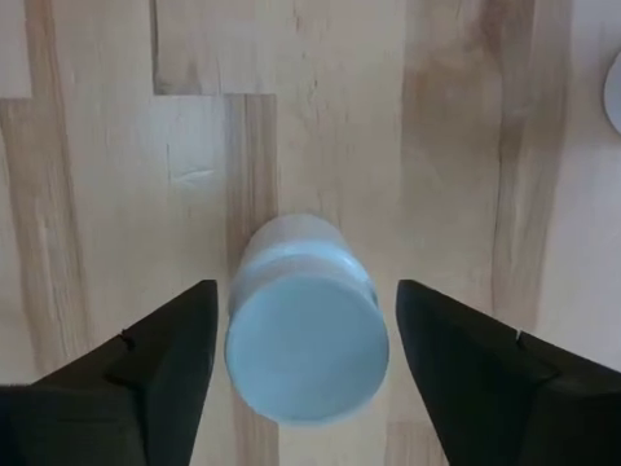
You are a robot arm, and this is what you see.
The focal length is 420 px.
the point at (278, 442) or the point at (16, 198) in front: The point at (16, 198).
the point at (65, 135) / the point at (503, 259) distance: 17 cm.
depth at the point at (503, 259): 16 cm.
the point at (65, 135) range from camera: 14 cm.
